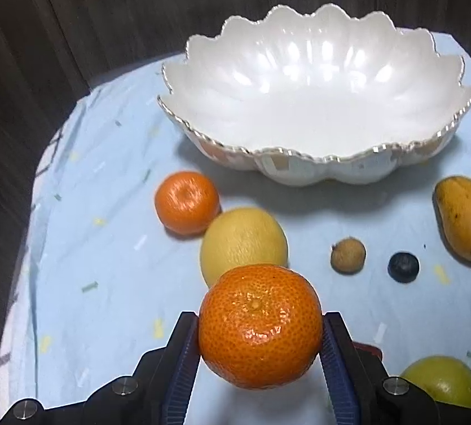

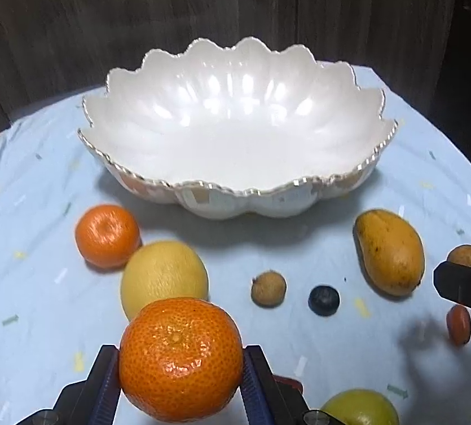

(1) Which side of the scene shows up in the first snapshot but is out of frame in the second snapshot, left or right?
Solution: left
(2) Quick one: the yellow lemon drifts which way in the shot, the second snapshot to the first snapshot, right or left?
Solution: right
